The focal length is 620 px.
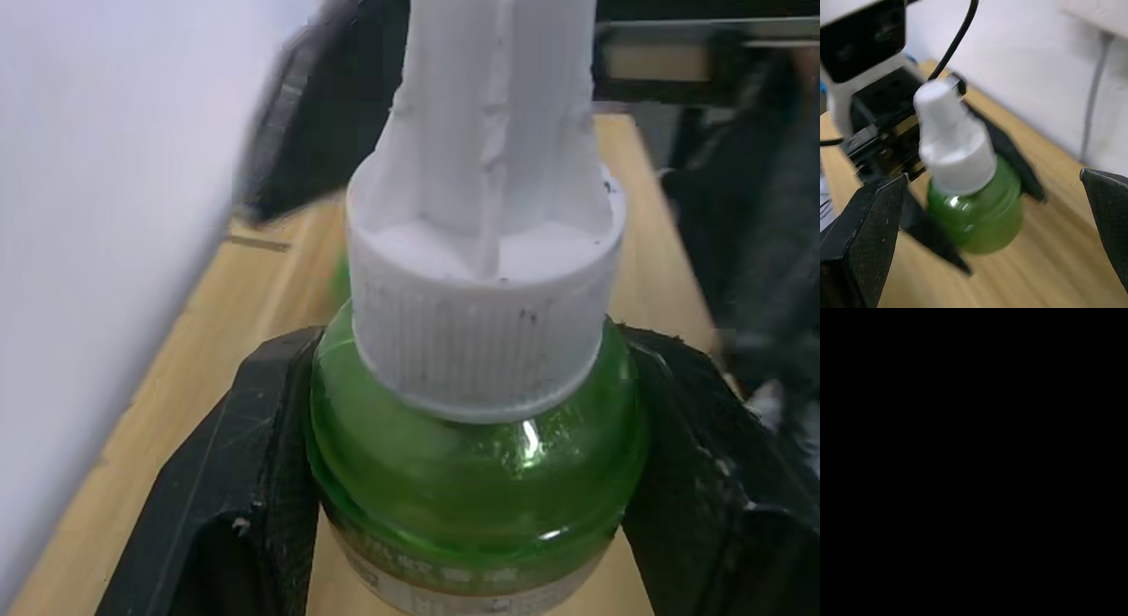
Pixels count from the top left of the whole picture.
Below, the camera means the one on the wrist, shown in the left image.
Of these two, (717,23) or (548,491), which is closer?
(548,491)

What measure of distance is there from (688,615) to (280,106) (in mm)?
84

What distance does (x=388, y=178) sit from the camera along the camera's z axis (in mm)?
57

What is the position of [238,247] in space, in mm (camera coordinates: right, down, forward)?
(-105, -37, 379)

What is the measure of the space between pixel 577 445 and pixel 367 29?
6.9cm

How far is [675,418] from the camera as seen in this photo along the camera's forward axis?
0.07 m

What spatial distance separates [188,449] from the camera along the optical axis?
6.4 centimetres

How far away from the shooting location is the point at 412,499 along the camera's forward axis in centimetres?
6.4

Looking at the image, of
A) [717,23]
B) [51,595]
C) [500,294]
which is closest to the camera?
[500,294]

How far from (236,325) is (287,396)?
267mm

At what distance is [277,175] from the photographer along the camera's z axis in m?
0.09

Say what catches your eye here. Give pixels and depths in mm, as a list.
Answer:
- white cap (479,194): 54 mm

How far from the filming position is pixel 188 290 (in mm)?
368

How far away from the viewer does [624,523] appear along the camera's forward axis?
8.0 cm

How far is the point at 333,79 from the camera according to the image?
93 mm

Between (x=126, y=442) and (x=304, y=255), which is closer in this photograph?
(x=126, y=442)

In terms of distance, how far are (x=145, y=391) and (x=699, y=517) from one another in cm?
27.4

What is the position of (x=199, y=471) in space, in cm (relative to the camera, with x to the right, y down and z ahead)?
(-2.1, 1.6, 6.2)
